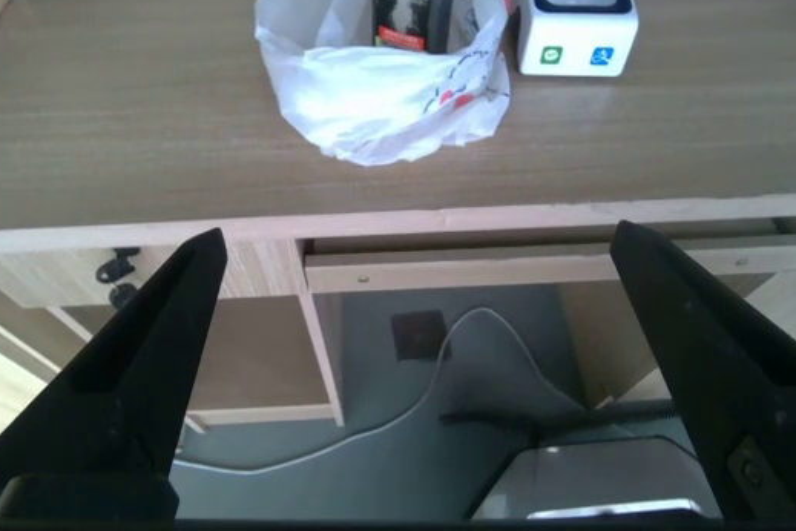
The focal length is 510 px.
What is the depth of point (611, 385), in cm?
91.6
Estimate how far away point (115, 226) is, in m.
0.38
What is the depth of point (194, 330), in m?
0.11
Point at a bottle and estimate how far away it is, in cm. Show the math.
Location: (411, 0)
Endpoints: (374, 16), (450, 16)
Span in the image = 450 - 374 = 76 px
True span ≈ 6.3 cm
Depth = focal length * true span / span in the image = 510 * 6.3 / 76 = 42.3 cm
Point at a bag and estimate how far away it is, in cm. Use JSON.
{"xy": [378, 102], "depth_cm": 37.0}
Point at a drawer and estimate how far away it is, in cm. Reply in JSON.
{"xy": [48, 278], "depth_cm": 46.8}
